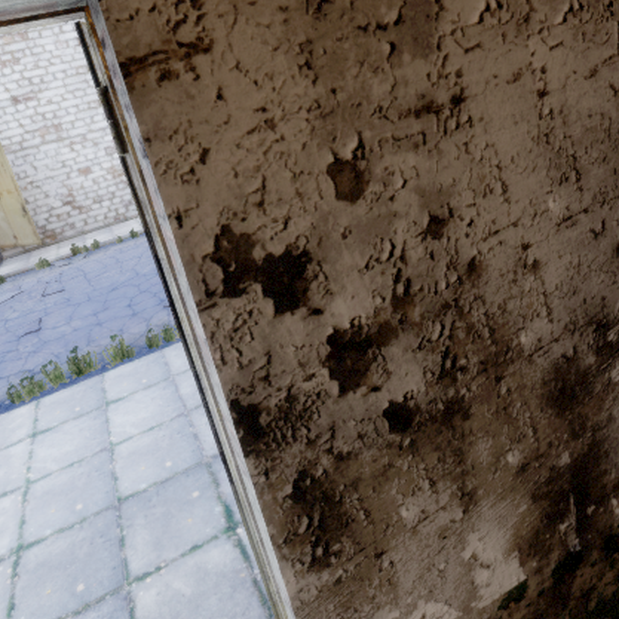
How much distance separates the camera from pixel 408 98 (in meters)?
1.38

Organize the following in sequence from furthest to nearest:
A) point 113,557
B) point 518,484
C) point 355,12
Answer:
point 113,557 > point 518,484 > point 355,12

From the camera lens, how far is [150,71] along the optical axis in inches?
40.9

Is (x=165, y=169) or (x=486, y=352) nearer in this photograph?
(x=165, y=169)

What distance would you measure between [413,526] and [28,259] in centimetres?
1755

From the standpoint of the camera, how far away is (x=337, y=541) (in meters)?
1.84

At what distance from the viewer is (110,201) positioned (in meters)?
18.0

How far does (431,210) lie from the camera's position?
1551 millimetres

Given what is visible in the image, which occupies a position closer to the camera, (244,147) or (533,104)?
(244,147)

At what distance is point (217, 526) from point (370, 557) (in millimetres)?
3137

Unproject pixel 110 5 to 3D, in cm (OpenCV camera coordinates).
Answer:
(-45, -69, 95)

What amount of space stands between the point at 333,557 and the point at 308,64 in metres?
1.66

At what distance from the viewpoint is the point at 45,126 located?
52.7 feet

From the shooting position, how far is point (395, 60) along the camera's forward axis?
1.32m

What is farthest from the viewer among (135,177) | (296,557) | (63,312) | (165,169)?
(63,312)

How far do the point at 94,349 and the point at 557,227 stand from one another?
826 cm

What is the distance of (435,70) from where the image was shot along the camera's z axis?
1389 mm

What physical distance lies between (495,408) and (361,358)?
0.70 meters

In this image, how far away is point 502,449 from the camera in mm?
2102

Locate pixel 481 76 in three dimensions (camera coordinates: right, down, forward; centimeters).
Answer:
(54, -74, 147)

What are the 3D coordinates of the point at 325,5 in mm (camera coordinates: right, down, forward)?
(44, -809, 1173)

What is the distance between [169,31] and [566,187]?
149 centimetres
